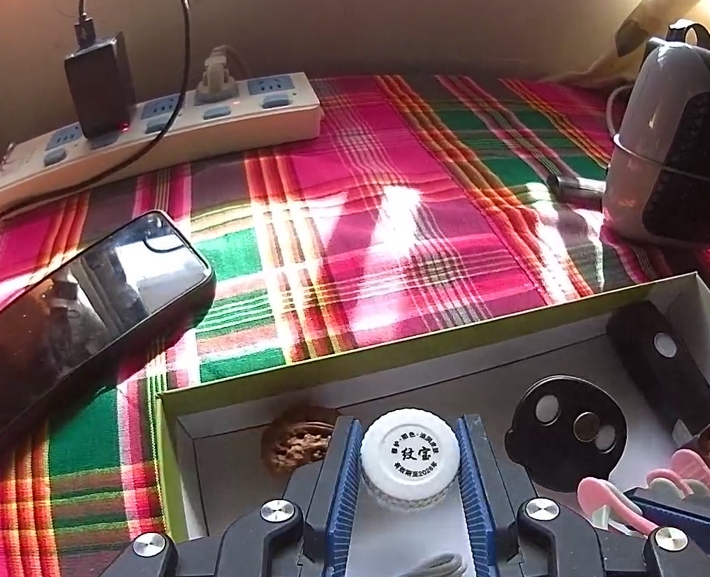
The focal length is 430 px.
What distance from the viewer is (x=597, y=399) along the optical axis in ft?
0.44

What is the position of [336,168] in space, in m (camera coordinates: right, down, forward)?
(-0.013, -0.076, 0.265)

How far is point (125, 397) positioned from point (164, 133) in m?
0.17

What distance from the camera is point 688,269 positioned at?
221 mm

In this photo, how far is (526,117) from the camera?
347mm

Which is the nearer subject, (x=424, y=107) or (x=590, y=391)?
(x=590, y=391)

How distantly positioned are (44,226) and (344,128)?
225 millimetres

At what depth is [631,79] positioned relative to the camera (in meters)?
0.40

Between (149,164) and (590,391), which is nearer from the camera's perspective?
(590,391)

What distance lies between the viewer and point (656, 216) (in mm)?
206

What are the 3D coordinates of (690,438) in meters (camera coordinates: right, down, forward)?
(0.135, 0.060, 0.128)

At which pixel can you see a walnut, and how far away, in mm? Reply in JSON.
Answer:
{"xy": [295, 443], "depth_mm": 124}

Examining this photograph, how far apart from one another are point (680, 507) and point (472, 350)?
3.71 inches

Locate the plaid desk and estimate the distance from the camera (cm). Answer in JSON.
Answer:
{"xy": [407, 207], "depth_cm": 24.0}

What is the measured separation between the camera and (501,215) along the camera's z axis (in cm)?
24.1

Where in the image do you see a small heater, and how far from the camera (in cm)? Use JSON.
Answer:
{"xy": [693, 144], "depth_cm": 17.1}

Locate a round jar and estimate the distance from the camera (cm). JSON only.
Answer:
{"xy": [410, 459], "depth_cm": 10.6}

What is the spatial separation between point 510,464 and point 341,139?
0.26m

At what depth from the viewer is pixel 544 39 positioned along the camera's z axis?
1.340 ft

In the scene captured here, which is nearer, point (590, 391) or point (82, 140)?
point (590, 391)

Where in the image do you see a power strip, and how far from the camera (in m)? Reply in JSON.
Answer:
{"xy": [197, 133], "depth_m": 0.261}

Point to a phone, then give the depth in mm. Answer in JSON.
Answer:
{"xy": [72, 319], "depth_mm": 170}

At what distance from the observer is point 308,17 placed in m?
0.36
